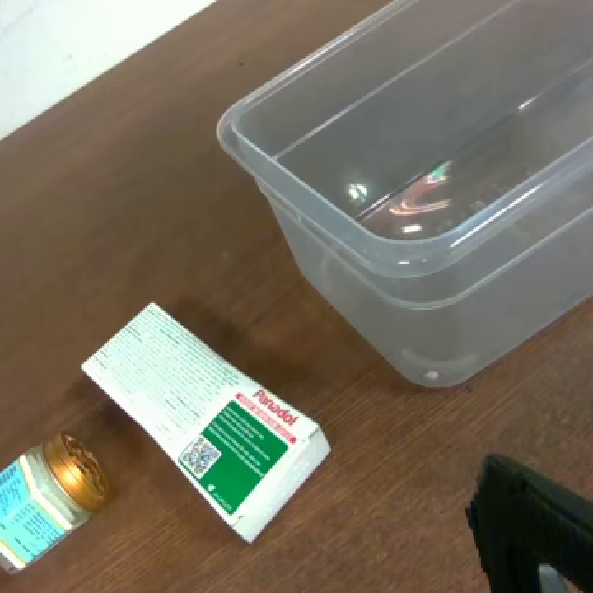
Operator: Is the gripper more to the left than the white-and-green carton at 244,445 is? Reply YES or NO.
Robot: YES.
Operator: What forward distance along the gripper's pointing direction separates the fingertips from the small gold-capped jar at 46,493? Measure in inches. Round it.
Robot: 4
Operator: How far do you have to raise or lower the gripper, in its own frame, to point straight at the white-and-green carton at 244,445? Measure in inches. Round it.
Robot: down: 3
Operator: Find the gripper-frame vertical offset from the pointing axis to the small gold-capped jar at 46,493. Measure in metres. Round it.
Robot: down: 0.10
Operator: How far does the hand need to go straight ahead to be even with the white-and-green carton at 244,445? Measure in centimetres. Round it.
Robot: 9
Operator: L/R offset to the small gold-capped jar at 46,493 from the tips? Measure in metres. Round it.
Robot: left: 0.07
